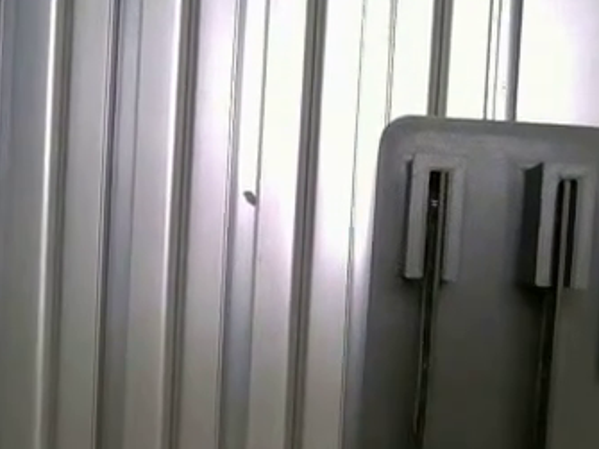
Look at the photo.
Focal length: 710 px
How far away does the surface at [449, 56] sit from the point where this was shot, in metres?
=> About 0.229 metres.
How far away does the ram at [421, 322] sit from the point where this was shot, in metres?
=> About 0.214 metres.
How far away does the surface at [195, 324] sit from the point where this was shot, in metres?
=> About 0.231 metres.
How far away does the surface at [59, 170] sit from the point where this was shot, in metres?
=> About 0.238 metres.
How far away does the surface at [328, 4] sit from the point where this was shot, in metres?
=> About 0.233 metres.
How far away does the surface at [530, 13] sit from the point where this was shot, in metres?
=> About 0.227 metres.
